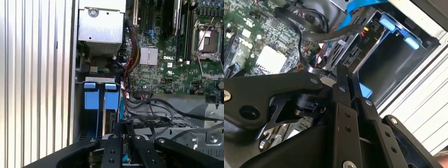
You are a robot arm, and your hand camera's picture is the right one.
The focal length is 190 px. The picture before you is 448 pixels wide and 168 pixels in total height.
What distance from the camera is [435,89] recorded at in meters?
0.373

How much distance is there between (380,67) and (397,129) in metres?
0.173

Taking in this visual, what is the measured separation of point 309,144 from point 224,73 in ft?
1.183

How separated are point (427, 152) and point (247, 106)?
93 mm

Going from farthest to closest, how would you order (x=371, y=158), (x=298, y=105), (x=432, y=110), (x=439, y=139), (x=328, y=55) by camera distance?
(x=439, y=139)
(x=432, y=110)
(x=328, y=55)
(x=298, y=105)
(x=371, y=158)

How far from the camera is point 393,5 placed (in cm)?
16.1

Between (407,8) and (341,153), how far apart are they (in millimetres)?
143

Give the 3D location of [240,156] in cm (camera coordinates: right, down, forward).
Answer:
(-3.4, 2.6, 6.5)

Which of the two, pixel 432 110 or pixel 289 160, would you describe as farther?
pixel 432 110

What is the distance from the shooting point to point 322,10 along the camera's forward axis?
1.043 feet

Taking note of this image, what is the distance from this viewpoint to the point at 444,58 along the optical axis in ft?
1.126

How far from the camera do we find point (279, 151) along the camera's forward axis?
67 mm

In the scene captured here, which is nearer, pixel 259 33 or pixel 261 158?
pixel 261 158

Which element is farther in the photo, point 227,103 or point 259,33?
point 259,33

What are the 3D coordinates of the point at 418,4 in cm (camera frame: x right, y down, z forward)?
(7.1, -6.9, 15.9)

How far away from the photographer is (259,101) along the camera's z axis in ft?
0.252

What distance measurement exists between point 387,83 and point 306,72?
14.5cm

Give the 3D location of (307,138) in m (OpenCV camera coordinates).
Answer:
(-0.012, 0.023, 0.078)

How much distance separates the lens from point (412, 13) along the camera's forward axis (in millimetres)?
162

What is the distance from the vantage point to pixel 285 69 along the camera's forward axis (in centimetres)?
35.7

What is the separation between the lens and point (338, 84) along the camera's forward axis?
12.7 cm

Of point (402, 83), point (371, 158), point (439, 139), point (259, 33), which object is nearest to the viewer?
point (371, 158)
